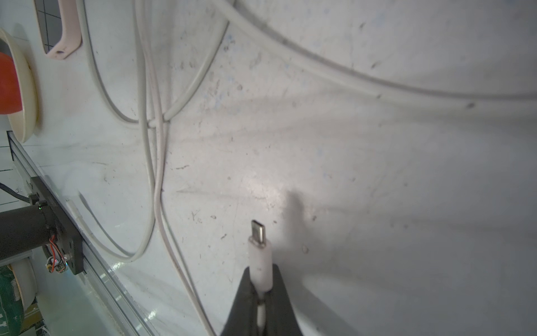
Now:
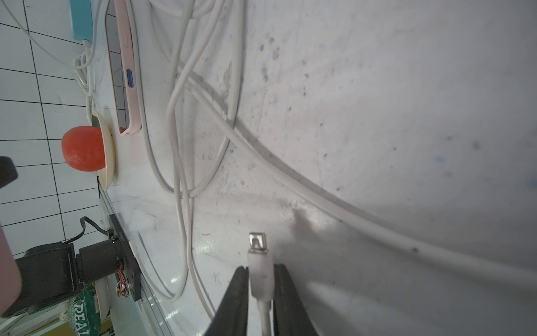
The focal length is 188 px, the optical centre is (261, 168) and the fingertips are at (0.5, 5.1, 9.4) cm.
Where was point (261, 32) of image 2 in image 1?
out of view
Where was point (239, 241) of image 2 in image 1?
[230, 164]
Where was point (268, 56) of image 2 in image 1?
out of view
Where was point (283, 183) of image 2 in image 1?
[304, 69]
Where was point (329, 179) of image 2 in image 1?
[364, 55]
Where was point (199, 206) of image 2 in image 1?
[173, 133]
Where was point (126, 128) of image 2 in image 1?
[56, 44]
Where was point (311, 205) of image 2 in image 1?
[336, 94]
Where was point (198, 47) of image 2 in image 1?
out of view
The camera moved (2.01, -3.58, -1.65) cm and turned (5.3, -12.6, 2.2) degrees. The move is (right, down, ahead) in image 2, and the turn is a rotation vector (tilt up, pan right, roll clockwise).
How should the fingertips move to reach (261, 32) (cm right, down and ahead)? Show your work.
Same point in image 1: out of view, so can't triangulate
Estimated depth ≈ 8.9 cm
Right of the camera ≈ 0.0 cm
Down from the camera ≈ -6.0 cm
Offset = (right, down, depth) - fingertips = (0.0, -6.0, 8.9) - (0.5, 5.1, 9.4) = (-0.5, -11.1, -0.5) cm
Between the fingers? no
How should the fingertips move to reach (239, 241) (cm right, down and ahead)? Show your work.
Same point in image 1: (230, 164)
Lens distortion: small
Without the rotation = (230, 164) rotated by (-5.3, 12.6, -2.2) degrees = (272, 182)
Disparity in y = 182 - 241 = -59 px
Pixels from centre = 182 - 168 = 14 px
Depth = (focal length × move down - pixels from centre × move ahead) / disparity = (188 × (-3.58) - 14 × (-1.65)) / (-59) = (-673.04 - (-23.1)) / (-59) = -649.94 / (-59) = 11.0 cm
Right of the camera ≈ -1.3 cm
Down from the camera ≈ 4.0 cm
Offset = (right, down, depth) - fingertips = (-1.3, 4.0, 11.0) - (0.5, 5.1, 9.4) = (-1.8, -1.1, 1.6) cm
Between the fingers? no
